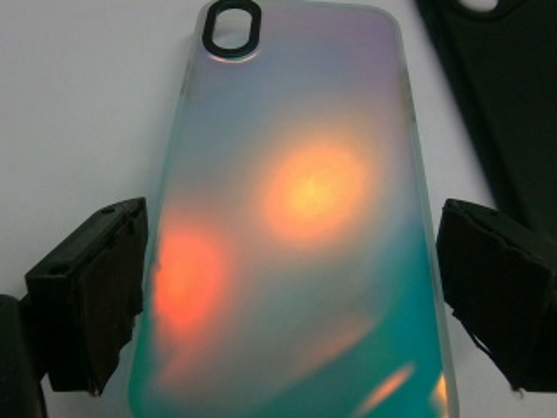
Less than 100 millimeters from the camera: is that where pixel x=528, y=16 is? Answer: no
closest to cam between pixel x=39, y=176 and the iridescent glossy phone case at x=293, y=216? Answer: the iridescent glossy phone case at x=293, y=216
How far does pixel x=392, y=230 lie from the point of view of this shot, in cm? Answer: ~9.0 centimeters
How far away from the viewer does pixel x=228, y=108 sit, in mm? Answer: ~103 millimeters
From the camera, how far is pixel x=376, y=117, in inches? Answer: ~4.2 inches
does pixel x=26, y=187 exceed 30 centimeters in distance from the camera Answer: no
